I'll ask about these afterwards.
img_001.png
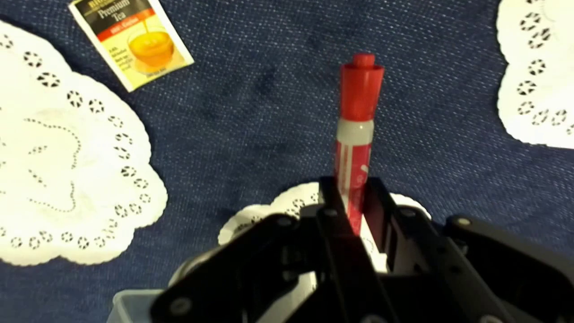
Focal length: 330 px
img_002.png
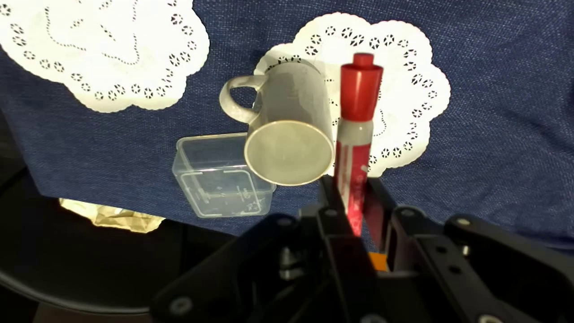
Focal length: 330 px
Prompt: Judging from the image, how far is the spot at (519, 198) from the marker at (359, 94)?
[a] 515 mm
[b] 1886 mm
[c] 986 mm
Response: [a] 515 mm

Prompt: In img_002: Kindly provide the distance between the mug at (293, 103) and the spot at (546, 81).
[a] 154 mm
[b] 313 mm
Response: [b] 313 mm

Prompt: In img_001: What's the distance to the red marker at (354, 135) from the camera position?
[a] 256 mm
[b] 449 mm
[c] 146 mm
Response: [c] 146 mm

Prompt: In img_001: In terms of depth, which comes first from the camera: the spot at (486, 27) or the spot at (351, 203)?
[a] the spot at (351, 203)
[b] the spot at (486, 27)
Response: [a] the spot at (351, 203)

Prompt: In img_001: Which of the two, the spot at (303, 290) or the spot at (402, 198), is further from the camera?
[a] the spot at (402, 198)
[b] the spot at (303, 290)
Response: [a] the spot at (402, 198)

